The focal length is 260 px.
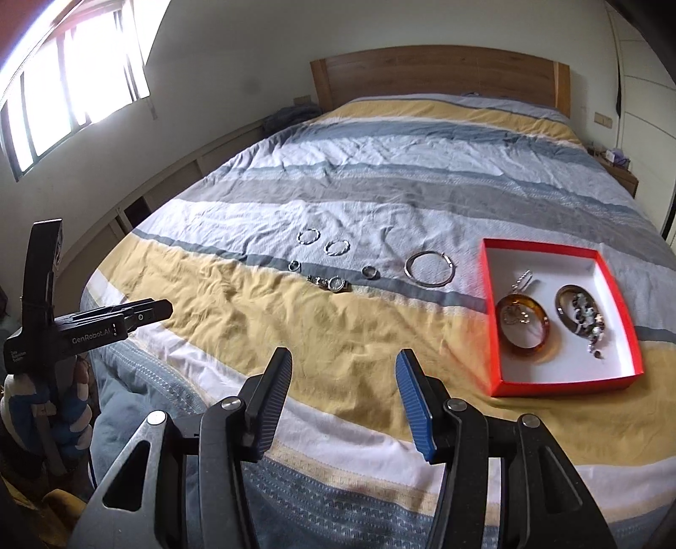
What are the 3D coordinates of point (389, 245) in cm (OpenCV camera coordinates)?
(6.9, -6.4, 39.3)

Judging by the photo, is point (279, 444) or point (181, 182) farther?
point (181, 182)

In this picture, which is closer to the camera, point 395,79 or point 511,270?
point 511,270

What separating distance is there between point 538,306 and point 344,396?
0.241 m

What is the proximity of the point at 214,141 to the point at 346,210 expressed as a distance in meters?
1.584

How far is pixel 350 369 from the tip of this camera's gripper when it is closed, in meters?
0.133

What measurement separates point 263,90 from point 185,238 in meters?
1.848

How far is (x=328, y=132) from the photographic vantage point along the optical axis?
3.699 feet

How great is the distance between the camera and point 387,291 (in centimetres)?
33.0

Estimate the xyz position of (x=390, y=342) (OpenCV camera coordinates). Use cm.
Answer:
(4.9, 5.9, 27.3)

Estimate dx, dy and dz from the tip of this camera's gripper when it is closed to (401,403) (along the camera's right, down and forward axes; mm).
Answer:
(54, 74, 99)

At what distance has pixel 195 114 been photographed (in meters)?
1.217

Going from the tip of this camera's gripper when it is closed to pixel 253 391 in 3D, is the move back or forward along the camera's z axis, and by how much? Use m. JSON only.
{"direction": "back", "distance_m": 0.044}

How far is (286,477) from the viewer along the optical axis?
182 mm

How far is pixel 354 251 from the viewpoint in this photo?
0.391 metres

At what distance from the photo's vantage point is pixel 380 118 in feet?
3.811

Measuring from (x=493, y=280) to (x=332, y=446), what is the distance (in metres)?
0.277

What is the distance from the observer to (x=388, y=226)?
42.6 centimetres

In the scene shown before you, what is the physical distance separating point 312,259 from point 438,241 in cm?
19.7

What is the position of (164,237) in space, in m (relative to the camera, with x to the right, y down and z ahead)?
(-0.491, -0.137, 0.583)

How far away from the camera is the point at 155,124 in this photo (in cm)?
99.7

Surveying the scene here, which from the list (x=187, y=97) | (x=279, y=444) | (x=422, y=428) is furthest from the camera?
(x=187, y=97)

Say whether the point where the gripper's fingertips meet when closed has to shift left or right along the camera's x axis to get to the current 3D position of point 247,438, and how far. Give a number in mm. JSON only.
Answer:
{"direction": "left", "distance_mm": 31}

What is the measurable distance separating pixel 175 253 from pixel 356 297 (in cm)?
44.9

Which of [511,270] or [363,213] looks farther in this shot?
[363,213]

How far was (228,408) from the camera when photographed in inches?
2.86

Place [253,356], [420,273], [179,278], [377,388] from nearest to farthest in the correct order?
[377,388]
[253,356]
[420,273]
[179,278]
